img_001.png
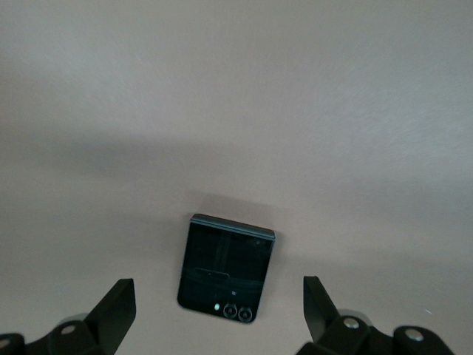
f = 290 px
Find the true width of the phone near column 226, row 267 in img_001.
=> 2.7 inches
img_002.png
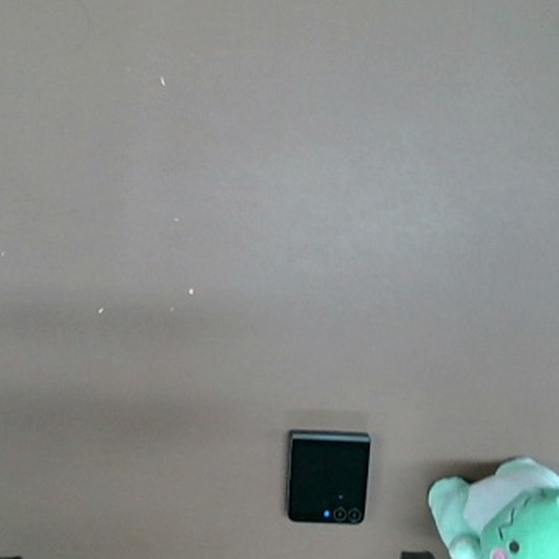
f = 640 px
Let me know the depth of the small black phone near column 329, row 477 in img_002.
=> 22.5 inches
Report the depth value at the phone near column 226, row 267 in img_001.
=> 9.4 inches
